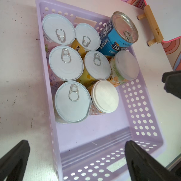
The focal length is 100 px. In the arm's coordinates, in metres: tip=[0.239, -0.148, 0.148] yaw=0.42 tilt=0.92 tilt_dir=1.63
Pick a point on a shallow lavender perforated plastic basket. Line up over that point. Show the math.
Shallow lavender perforated plastic basket: at (141, 109)
Spot straight below the gripper: (49, 137)
Gap right in the image: about 0.233 m
Gap up in the image: about 0.061 m
Image right, in the arm's axes = (cos(yaw), sin(yaw)) = (cos(0.42), sin(0.42)) = (0.913, 0.408)
Image up, in the arm's axes = (-sin(yaw), cos(yaw)) = (-0.408, 0.913)
Move = gap right * image right + gap up * image up = 0.233 * (0.913, 0.408) + 0.061 * (-0.408, 0.913) = (0.188, 0.151) m
Goal = tip + move = (0.239, -0.148) + (0.188, 0.151) = (0.427, 0.003) m
Length of the move = sqrt(0.188^2 + 0.151^2) = 0.241 m
Lined up before moving (within 0.02 m)? 0.241 >= 0.02, so no
